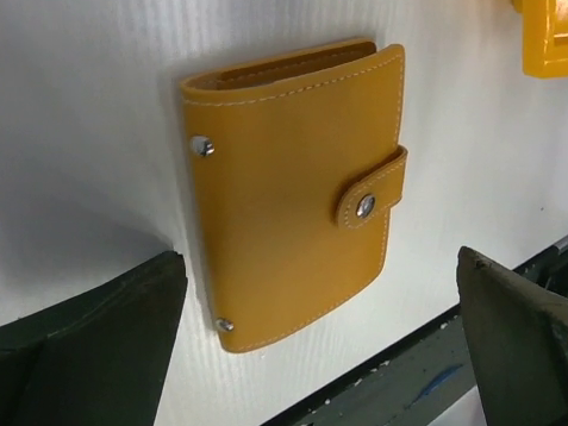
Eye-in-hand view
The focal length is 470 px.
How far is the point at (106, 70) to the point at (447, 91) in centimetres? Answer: About 14.2cm.
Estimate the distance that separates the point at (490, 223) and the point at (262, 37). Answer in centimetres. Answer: About 21.1cm.
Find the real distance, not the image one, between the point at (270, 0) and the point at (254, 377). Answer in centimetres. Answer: About 15.9cm.
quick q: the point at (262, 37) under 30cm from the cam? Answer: Yes.
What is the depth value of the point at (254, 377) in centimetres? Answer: About 21.4cm.
